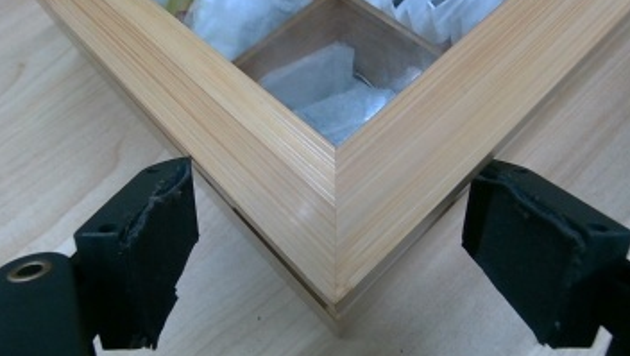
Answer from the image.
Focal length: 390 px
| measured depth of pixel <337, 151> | 8.9 cm |
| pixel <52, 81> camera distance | 22.8 cm |
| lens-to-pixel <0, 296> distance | 5.9 cm |
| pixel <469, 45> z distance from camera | 9.9 cm |
